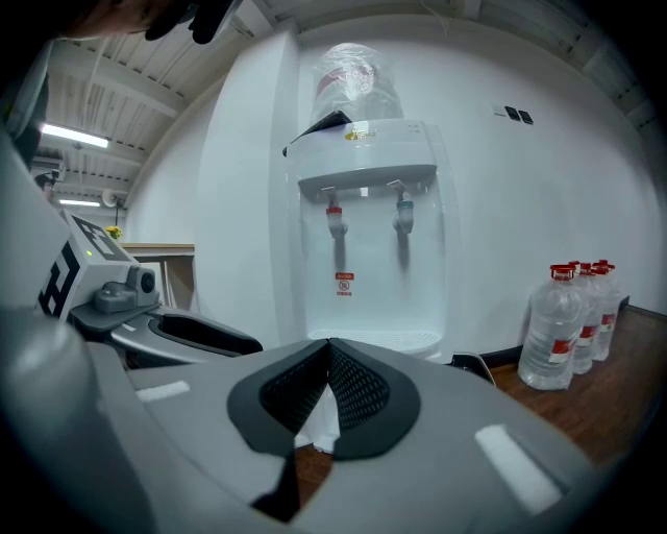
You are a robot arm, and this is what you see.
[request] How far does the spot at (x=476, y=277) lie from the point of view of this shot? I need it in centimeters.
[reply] 51.0
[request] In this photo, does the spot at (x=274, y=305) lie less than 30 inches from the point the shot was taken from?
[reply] yes
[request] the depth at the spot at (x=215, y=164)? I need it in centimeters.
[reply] 59.4
